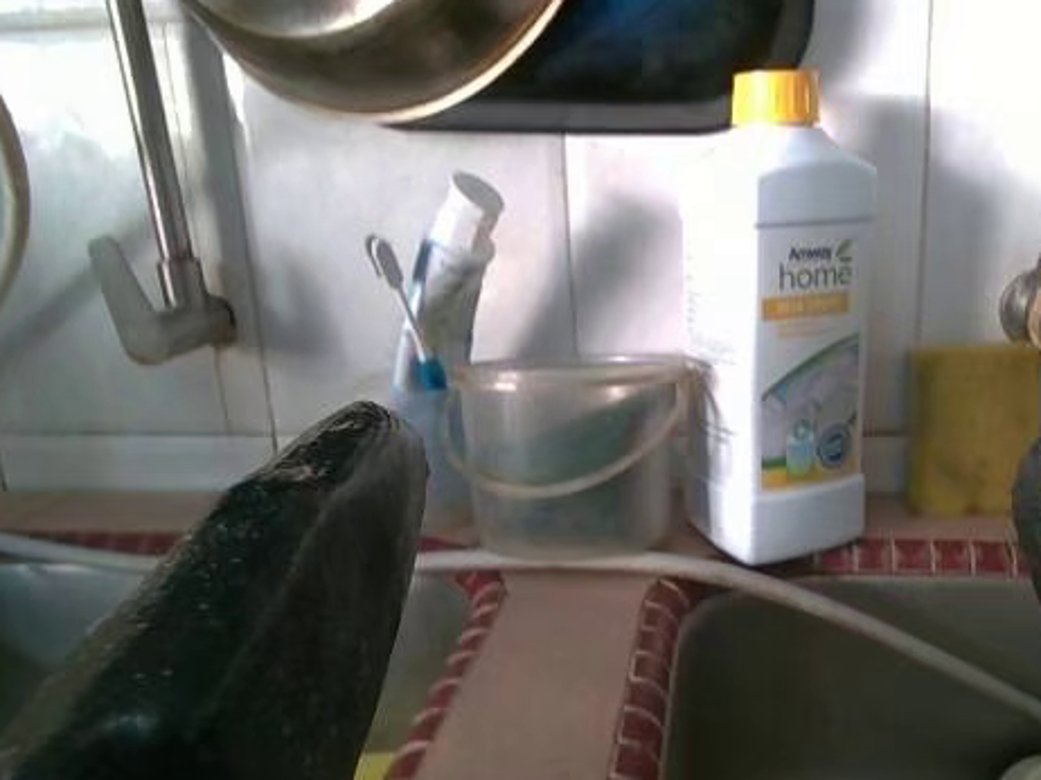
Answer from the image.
need width of the white bottle at (780, 206)
Give it in centimetres. 8.5 centimeters
Give me the longest visible dimension of the white bottle at (780, 206). Give it in centimetres. 22.4 centimeters
Please give distance of the white bottle at (780, 206) from the steel bowl at (379, 1). Give it in centimetres. 19.8 centimeters
How far off is the white bottle at (780, 206) from whoever took this picture? Give it in centimetres. 38.9 centimeters
